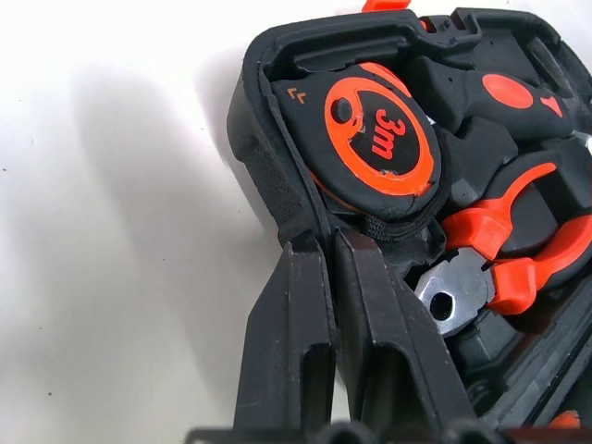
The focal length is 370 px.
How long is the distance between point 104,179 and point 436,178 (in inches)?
4.20

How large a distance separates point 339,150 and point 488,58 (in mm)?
120

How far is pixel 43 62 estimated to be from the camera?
0.115 m

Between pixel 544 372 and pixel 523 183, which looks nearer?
pixel 544 372

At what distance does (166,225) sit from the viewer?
0.114m

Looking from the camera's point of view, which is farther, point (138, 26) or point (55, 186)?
point (138, 26)

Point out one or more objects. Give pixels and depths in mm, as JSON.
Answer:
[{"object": "round tape measure", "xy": [378, 139], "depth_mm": 115}]

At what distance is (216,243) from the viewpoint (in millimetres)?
118

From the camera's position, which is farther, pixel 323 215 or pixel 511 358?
pixel 511 358

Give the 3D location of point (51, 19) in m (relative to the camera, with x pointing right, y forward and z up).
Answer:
(-0.081, 0.120, 0.067)

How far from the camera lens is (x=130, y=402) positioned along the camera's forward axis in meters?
0.097

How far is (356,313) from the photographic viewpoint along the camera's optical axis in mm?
67

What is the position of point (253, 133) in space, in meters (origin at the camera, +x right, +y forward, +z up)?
(-0.012, 0.104, 0.025)

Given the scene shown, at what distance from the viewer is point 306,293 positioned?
0.225 ft

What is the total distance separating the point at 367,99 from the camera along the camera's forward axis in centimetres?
11.9

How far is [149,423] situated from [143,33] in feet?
0.422

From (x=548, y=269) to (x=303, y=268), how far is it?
0.378 feet

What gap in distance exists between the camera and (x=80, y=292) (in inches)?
3.96
